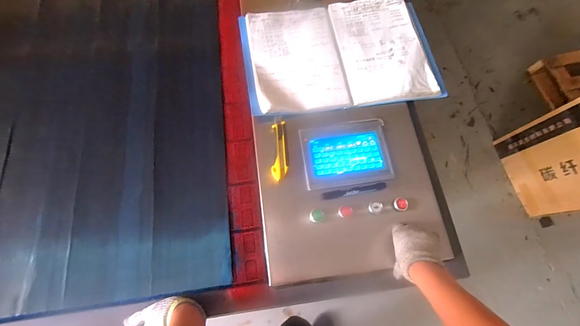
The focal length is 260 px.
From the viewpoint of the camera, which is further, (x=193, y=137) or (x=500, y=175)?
(x=500, y=175)

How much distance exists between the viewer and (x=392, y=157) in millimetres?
582

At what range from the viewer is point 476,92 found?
4.995ft

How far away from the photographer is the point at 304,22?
0.71m

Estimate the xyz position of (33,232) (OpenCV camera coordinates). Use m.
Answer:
(-0.511, 0.139, 0.509)

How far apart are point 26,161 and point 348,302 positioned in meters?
1.21

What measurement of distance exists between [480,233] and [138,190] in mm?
1513

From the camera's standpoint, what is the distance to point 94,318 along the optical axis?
48.9 cm

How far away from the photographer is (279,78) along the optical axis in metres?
0.63

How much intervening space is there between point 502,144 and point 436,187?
1167 millimetres

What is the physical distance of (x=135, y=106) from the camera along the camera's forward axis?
2.034ft

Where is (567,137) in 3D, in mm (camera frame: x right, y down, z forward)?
(1158, -106, 1067)

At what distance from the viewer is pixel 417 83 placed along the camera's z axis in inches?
24.95

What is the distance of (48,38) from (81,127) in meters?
0.36

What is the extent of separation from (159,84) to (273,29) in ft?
1.10

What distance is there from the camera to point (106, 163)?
0.57m

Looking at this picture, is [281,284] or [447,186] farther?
[447,186]

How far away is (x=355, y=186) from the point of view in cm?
54.5

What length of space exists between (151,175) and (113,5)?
56.9cm

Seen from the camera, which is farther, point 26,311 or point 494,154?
point 494,154

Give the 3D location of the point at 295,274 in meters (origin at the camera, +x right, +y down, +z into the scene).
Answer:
(0.011, 0.225, 0.515)
